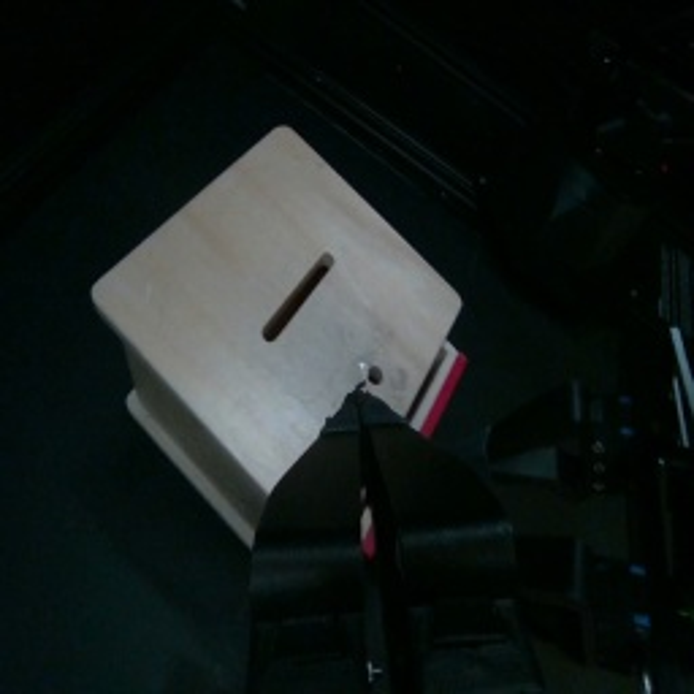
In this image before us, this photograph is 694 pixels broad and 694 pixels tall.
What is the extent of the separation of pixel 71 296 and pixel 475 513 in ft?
1.11

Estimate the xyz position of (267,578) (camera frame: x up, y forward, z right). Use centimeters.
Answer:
(-2.9, 7.1, -1.2)

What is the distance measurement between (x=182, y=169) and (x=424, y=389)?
0.973ft

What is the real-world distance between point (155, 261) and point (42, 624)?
0.17 meters

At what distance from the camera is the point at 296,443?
0.683 ft

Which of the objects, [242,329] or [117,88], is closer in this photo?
[242,329]

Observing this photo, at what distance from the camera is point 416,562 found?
73 mm

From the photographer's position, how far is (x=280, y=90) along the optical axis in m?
0.50

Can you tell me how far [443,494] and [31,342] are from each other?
324 millimetres

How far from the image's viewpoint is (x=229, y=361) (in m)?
0.21

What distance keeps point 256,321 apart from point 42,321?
191mm

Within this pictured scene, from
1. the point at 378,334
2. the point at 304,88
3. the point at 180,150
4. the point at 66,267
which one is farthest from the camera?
the point at 304,88

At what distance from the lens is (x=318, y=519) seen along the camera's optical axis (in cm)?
7.8

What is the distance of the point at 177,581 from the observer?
26.6cm

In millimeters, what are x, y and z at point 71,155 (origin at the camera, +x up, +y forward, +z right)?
(135, 388, -249)

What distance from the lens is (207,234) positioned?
0.24 meters

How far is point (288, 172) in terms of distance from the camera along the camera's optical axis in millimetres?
274

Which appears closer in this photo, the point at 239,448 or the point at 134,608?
the point at 239,448

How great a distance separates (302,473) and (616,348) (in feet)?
1.69

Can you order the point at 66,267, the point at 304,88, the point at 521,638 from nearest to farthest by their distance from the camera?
the point at 521,638 → the point at 66,267 → the point at 304,88

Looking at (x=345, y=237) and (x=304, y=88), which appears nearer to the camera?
(x=345, y=237)

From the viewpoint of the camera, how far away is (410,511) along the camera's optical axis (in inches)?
3.12

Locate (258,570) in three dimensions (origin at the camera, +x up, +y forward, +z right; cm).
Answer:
(-2.8, 7.1, -1.4)
